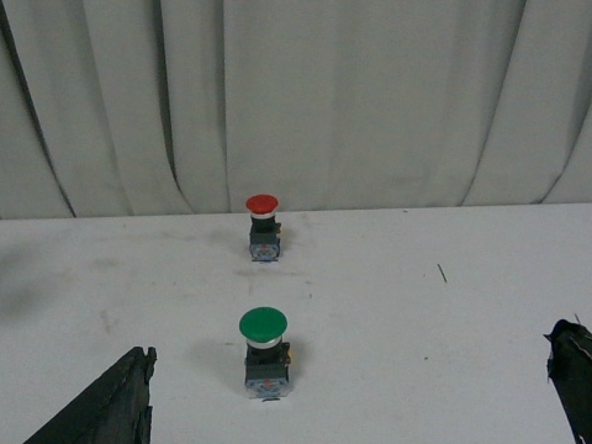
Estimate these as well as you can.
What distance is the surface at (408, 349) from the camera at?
46.5 cm
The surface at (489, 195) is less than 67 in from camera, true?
yes
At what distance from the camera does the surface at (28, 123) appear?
62.4 cm
